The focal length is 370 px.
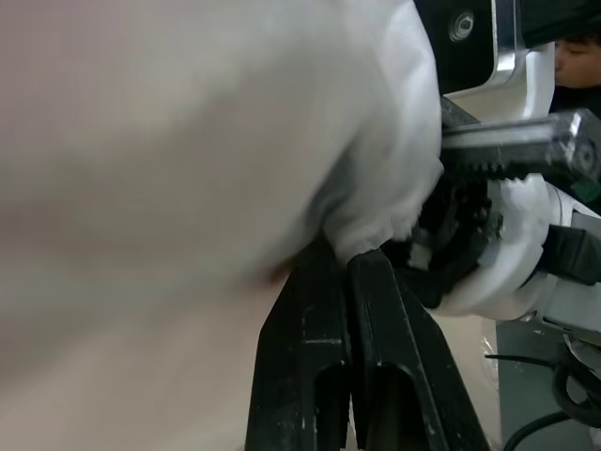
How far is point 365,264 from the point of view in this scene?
73 mm

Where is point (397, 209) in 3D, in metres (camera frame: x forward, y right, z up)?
(0.082, 0.021, 0.004)

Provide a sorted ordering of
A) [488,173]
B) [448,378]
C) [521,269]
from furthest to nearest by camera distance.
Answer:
[521,269] > [488,173] > [448,378]

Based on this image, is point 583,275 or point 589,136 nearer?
point 589,136

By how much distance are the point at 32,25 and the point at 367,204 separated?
0.232ft

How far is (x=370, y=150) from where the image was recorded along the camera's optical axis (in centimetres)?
7.5

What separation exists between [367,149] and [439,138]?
2.1cm

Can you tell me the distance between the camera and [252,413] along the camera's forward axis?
0.181 ft

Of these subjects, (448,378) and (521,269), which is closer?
(448,378)

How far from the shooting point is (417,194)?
83 millimetres

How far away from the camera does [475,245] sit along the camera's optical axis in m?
0.12

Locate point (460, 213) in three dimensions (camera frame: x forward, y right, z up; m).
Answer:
(0.112, 0.048, 0.004)

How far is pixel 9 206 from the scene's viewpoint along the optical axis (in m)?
0.07

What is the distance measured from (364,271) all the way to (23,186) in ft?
0.23

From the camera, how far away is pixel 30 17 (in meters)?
0.06

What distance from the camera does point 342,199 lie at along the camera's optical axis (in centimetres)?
7.9

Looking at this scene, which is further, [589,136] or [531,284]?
[531,284]

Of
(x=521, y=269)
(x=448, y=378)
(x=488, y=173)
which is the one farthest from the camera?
(x=521, y=269)

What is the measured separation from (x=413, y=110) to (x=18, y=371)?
115mm

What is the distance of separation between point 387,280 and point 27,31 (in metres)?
0.08

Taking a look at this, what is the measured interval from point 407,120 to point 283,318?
49 millimetres

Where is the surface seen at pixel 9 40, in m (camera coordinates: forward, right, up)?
(0.063, -0.051, 0.033)

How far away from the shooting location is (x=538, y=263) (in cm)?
13.4
